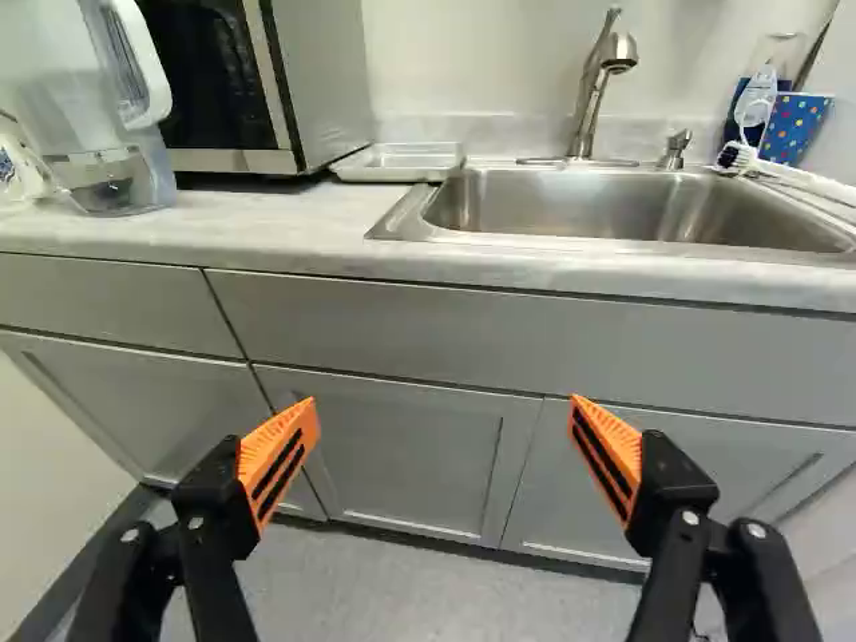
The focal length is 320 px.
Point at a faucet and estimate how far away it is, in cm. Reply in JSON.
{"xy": [613, 54], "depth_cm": 44.6}
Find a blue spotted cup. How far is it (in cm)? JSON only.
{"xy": [797, 117], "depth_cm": 53.8}
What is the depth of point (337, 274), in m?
0.371
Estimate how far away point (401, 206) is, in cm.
46.5
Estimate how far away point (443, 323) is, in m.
0.378
